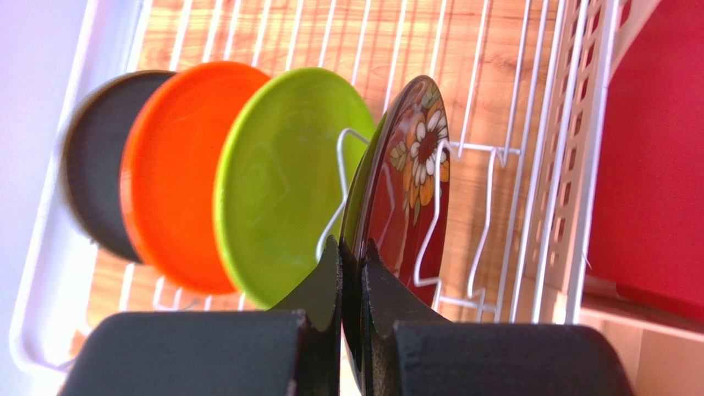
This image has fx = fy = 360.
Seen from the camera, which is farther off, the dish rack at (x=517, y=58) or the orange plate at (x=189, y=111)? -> The farther one is the dish rack.
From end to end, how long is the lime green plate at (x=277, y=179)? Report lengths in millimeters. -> My estimate is 132 mm.
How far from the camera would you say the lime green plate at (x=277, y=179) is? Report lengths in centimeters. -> Looks like 19.3 cm.
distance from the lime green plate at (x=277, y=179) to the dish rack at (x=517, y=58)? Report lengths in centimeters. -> 21.2 cm or so.
